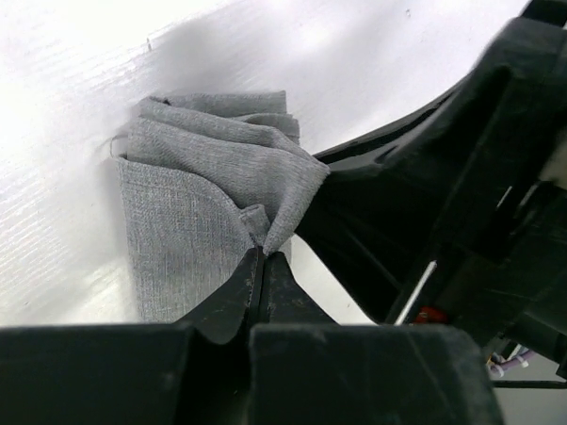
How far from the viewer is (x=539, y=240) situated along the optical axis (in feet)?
0.271

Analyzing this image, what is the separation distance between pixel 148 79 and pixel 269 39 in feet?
0.219

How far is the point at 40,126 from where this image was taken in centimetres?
14.8

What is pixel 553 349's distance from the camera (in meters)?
0.328

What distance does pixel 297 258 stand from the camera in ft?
0.768

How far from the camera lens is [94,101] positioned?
156 millimetres

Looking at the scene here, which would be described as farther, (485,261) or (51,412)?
(485,261)

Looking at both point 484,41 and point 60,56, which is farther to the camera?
point 484,41

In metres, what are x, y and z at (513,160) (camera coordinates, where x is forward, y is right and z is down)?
(0.077, 0.048, -0.011)

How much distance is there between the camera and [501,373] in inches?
16.94

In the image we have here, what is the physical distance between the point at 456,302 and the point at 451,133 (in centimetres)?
5.0

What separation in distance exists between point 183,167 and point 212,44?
6.7 cm

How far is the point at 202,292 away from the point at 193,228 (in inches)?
1.27

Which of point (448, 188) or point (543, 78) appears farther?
point (448, 188)

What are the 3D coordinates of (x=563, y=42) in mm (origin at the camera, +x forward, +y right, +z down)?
(69, 52, -32)

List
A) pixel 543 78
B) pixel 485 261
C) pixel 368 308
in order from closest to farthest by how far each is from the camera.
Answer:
pixel 543 78, pixel 485 261, pixel 368 308

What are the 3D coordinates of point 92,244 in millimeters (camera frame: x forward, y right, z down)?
(169, -88, 15)

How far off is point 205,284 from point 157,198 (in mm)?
44

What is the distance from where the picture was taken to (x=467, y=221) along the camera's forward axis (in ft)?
0.301

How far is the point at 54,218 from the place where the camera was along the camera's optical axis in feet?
0.518

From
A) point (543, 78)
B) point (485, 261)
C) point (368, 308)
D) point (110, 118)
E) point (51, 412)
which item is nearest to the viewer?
point (51, 412)

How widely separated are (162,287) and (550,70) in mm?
161

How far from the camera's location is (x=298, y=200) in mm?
131
